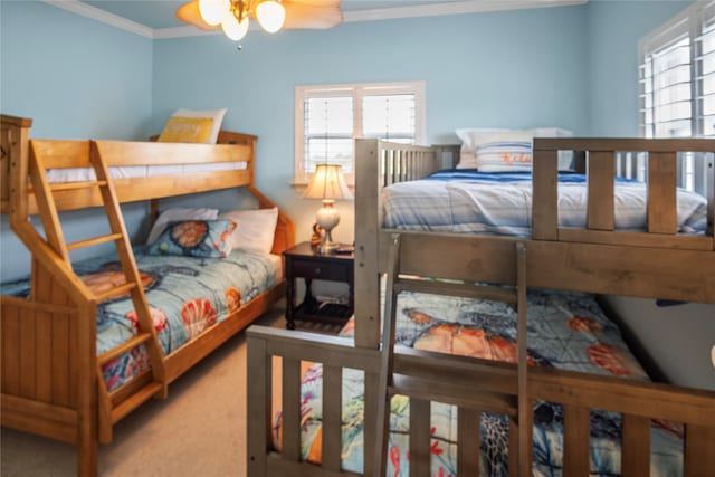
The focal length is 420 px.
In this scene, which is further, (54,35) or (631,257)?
(54,35)

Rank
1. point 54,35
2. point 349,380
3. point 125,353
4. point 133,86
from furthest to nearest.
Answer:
1. point 133,86
2. point 54,35
3. point 125,353
4. point 349,380

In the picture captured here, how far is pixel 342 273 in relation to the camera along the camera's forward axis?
10.2ft

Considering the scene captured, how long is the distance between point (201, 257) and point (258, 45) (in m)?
1.92

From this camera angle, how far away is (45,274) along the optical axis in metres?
1.73

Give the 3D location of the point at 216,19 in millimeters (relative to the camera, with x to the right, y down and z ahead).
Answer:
(-593, -918, 1757)

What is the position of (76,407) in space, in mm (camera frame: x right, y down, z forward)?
(-1143, 686, 1704)

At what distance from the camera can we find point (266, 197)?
3.75 meters

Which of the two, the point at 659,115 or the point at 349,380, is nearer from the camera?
the point at 349,380

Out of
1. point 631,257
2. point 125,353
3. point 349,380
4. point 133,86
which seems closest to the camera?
point 631,257

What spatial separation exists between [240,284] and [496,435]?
2123 mm

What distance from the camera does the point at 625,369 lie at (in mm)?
1620

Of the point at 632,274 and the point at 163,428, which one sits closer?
the point at 632,274

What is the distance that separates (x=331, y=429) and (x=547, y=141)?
1.06 m

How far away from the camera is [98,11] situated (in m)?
3.35

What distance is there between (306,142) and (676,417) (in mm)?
3141

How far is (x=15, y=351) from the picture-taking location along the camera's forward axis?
1.80 metres

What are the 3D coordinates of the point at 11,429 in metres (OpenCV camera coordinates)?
(-1.66, 0.92, 2.01)

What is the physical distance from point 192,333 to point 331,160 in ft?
6.08

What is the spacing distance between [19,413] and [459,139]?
3.08m

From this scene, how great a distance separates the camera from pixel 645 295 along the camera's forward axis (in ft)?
3.57

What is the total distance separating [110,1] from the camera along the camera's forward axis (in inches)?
127

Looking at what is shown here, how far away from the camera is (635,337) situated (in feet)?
7.04
